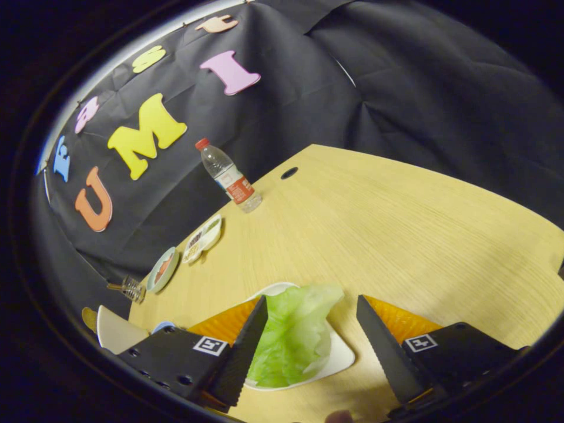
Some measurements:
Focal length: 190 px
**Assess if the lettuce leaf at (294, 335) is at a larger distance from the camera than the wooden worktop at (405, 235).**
No.

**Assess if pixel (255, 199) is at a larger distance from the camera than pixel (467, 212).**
Yes.

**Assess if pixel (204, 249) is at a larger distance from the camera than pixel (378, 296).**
Yes.

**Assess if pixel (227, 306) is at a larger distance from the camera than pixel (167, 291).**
No.

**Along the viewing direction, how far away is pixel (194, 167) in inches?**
About 28.3 inches.

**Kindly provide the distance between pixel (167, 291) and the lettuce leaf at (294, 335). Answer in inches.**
About 19.7 inches.

